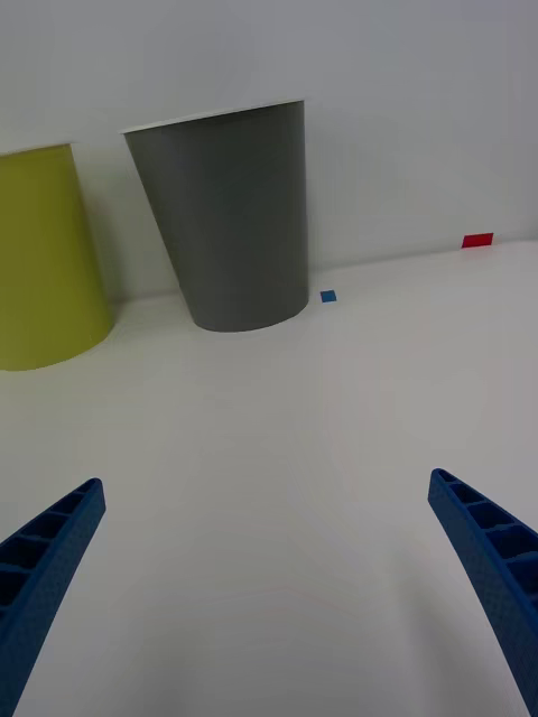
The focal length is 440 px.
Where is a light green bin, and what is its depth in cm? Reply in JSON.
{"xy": [44, 269], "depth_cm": 47.9}
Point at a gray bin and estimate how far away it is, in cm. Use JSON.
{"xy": [230, 214], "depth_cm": 45.2}
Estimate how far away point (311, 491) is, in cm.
29.3
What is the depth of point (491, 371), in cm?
37.9
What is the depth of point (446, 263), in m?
0.620
